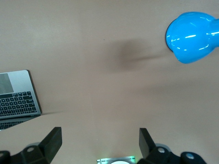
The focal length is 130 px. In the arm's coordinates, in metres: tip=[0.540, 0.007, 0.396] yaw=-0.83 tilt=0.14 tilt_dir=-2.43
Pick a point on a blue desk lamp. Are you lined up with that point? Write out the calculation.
Blue desk lamp: pixel (191, 38)
Going straight down, the gripper lands at: (106, 72)
Offset right in the image ≈ 0.191 m
Offset up in the image ≈ 0.120 m
Image right, in the arm's axes = (cos(yaw), sin(yaw)) = (cos(-0.83), sin(-0.83)) = (0.675, -0.738)
Image up, in the arm's axes = (-sin(yaw), cos(yaw)) = (0.738, 0.675)
Move = offset right × image right + offset up × image up = 0.191 × (0.675, -0.738) + 0.120 × (0.738, 0.675) = (0.217, -0.060) m
Target = tip + move = (0.540, 0.007) + (0.217, -0.060) = (0.757, -0.053) m
Distance to move = √(0.217² + (-0.060)²) = 0.225 m
Lined up (within 0.02 m)? 0.225 ≥ 0.02, so no
